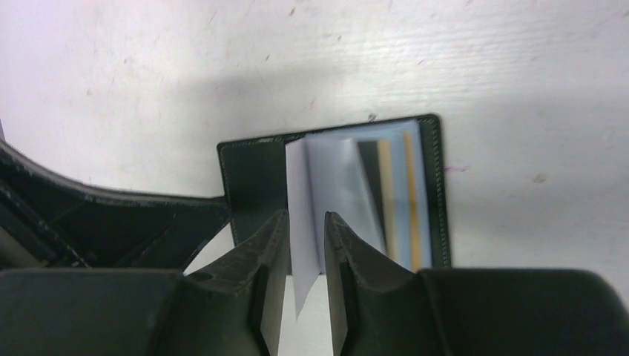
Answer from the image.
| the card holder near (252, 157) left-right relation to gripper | left |
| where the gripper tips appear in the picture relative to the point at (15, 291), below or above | above |
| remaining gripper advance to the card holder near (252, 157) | 3.3in |
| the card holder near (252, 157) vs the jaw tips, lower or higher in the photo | higher |
